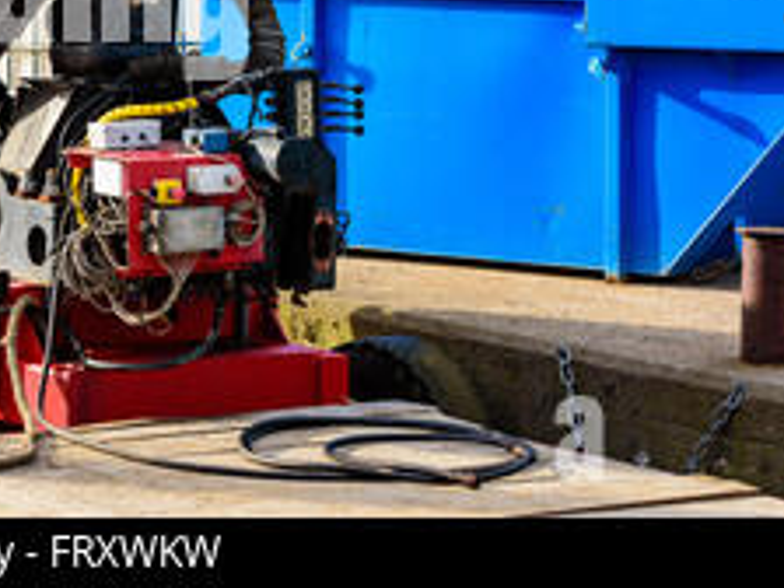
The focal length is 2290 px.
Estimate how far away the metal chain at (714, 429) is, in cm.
871.1
